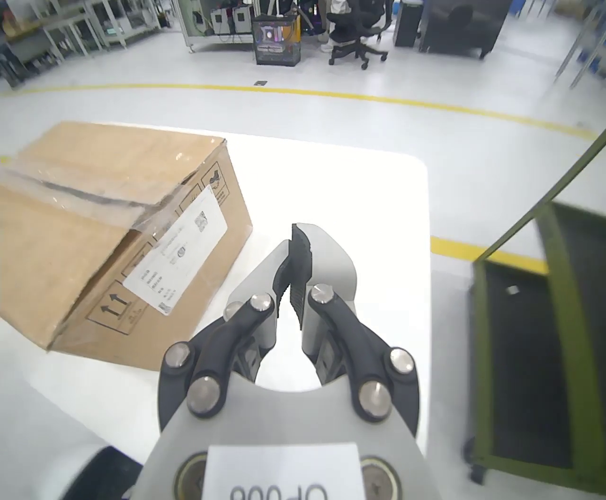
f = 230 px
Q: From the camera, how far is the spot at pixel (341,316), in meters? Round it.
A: approx. 0.08 m
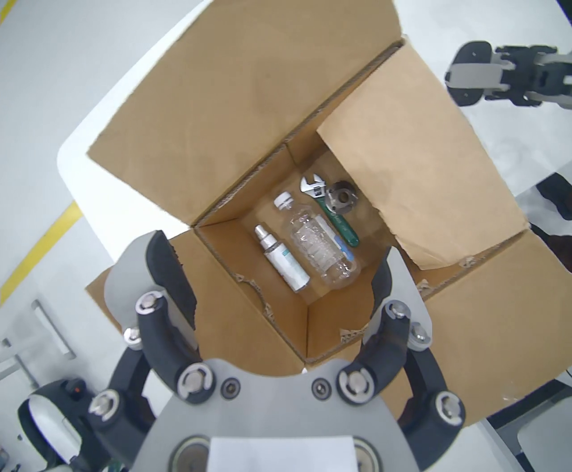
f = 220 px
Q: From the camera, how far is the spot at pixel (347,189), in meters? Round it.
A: approx. 0.36 m
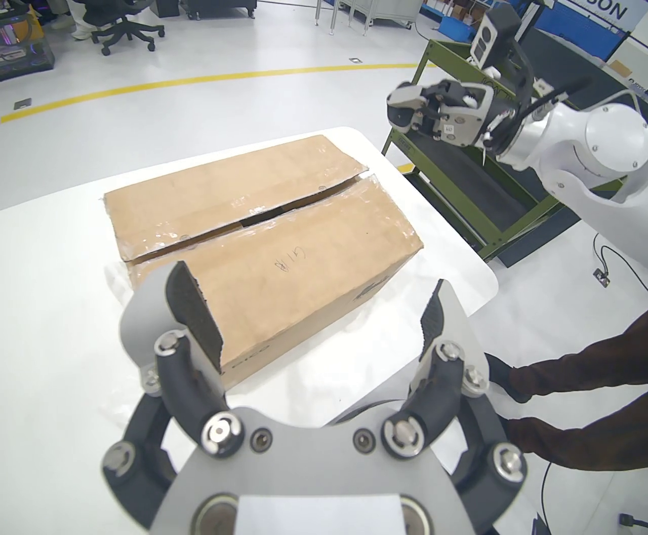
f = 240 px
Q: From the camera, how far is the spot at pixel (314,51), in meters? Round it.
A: approx. 2.53 m
